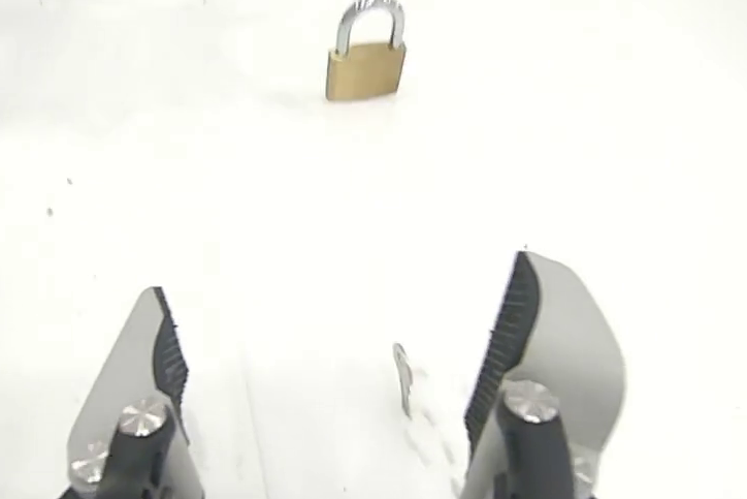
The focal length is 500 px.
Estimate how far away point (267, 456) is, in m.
0.21
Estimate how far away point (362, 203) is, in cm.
27.1
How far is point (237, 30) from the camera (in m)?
0.33
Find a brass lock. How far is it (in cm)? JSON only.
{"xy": [364, 70], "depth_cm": 28.6}
